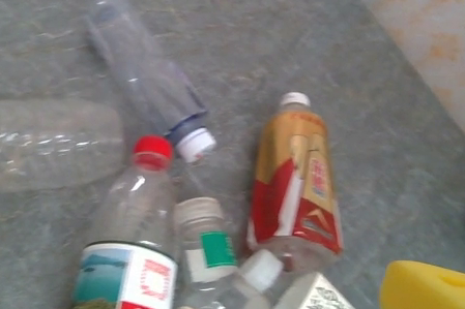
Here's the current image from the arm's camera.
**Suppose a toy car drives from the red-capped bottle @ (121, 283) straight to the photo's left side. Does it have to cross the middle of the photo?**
no

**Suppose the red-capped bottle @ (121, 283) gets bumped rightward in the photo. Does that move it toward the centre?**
yes

